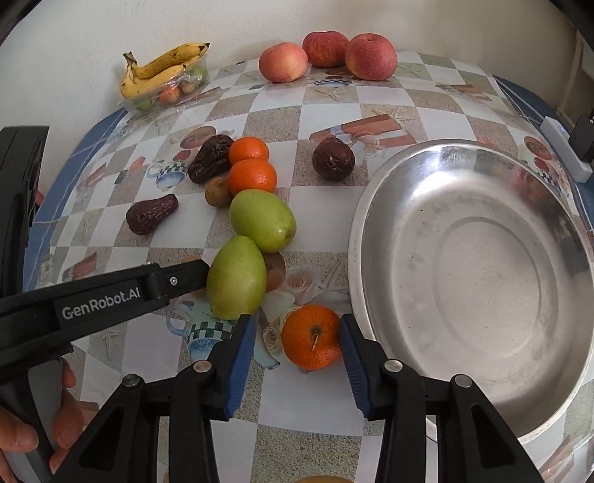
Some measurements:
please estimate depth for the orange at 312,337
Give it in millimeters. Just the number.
118
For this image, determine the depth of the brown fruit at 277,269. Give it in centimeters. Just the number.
17.6
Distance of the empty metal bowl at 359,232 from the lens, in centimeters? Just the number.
14.1
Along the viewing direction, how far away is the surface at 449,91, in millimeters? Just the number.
261
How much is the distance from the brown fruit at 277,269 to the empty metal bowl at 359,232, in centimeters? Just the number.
6.7
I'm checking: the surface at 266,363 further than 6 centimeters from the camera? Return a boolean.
true
